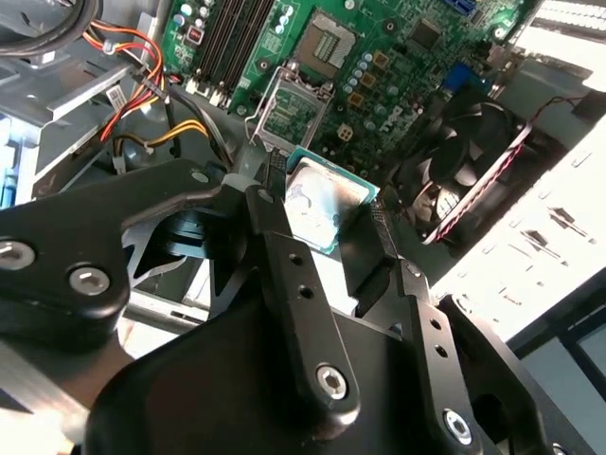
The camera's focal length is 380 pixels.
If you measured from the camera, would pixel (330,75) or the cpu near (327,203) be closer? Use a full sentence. Of the two, pixel (330,75) and the cpu near (327,203), the one nearest the camera is the cpu near (327,203).
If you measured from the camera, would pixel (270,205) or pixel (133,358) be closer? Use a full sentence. Of the two, pixel (270,205) and pixel (133,358), the one nearest the camera is pixel (133,358).
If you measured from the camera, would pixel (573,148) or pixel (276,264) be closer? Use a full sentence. Of the two, pixel (573,148) and pixel (276,264), the one nearest the camera is pixel (276,264).
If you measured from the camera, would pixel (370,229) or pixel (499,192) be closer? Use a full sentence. Of the two, pixel (370,229) and pixel (499,192), the one nearest the camera is pixel (370,229).
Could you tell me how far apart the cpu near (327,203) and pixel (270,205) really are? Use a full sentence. The estimated distance from pixel (270,205) to the cpu near (327,203) is 4.1 cm.
